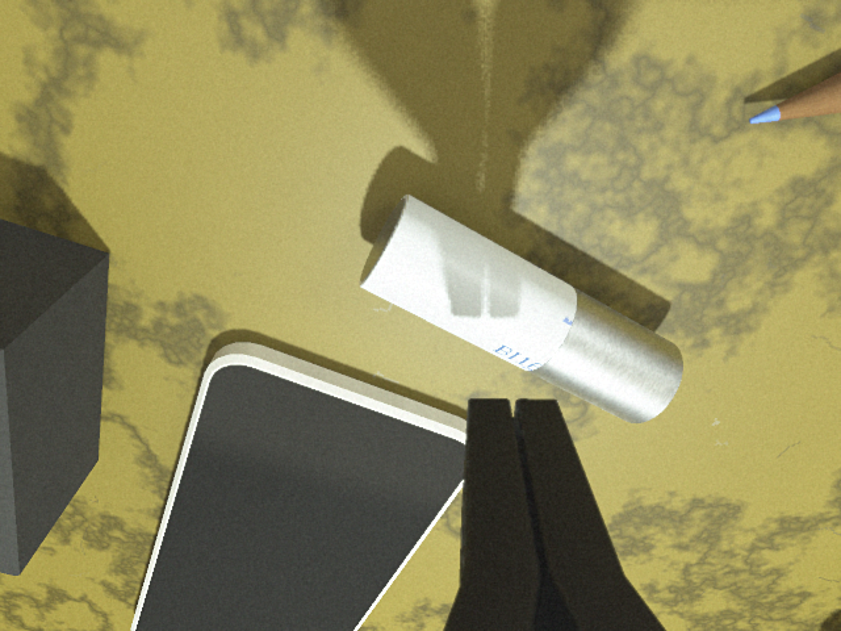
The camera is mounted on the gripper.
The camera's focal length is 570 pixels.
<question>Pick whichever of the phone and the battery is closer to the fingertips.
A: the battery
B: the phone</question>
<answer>A</answer>
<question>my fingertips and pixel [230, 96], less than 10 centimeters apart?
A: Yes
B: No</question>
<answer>A</answer>
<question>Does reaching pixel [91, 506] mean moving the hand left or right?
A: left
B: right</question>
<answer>A</answer>
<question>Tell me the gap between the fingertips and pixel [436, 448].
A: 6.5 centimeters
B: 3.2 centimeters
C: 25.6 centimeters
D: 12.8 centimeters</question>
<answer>A</answer>
